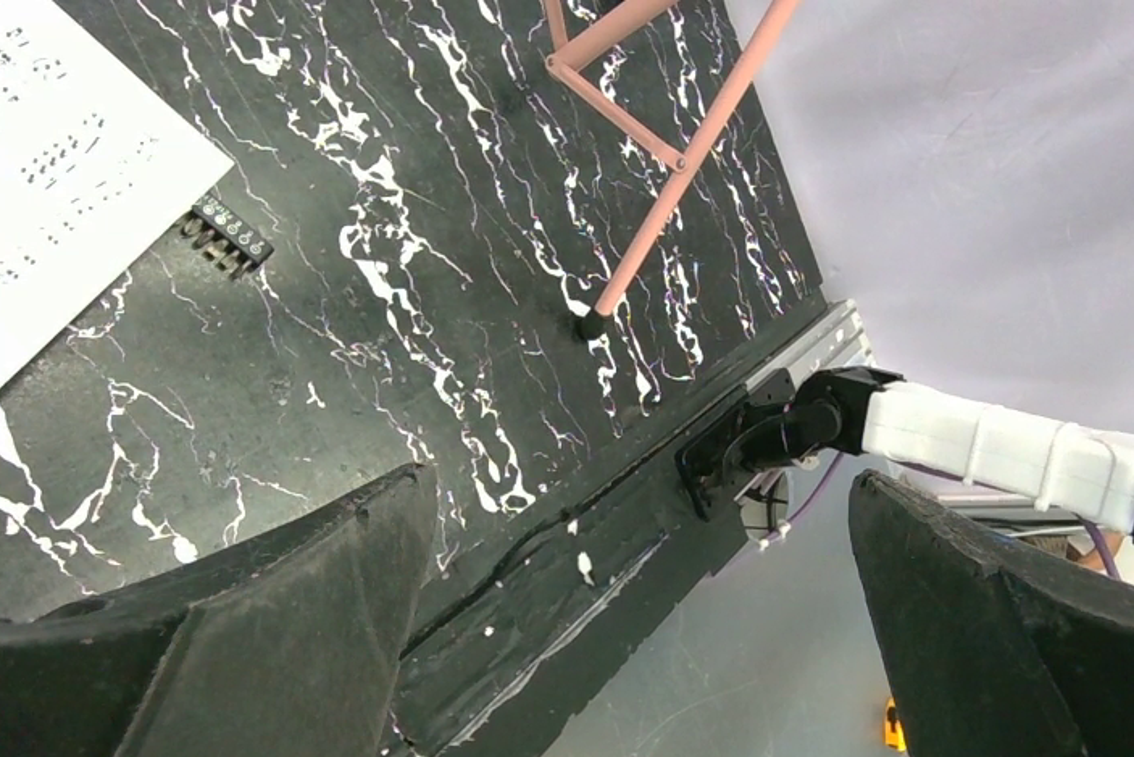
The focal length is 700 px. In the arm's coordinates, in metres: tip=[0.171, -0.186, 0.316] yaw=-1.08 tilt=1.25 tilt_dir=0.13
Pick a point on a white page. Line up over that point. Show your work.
White page: at (100, 165)
Spot straight below the gripper: (211, 516)
Gap right in the picture: about -0.072 m
Gap up in the picture: about 0.154 m
Picture right, in the arm's axes = (cos(yaw), sin(yaw)) = (cos(-1.08), sin(-1.08)) = (0.471, -0.882)
Picture up, in the arm's axes = (-sin(yaw), cos(yaw)) = (0.882, 0.471)
Move = gap right * picture right + gap up * picture up = -0.072 * (0.471, -0.882) + 0.154 * (0.882, 0.471) = (0.102, 0.136) m
Goal = tip + move = (0.171, -0.186) + (0.102, 0.136) = (0.273, -0.050) m
Distance to move = sqrt(0.102^2 + 0.136^2) = 0.170 m
Already lined up (within 0.02 m)? 0.170 >= 0.02, so no
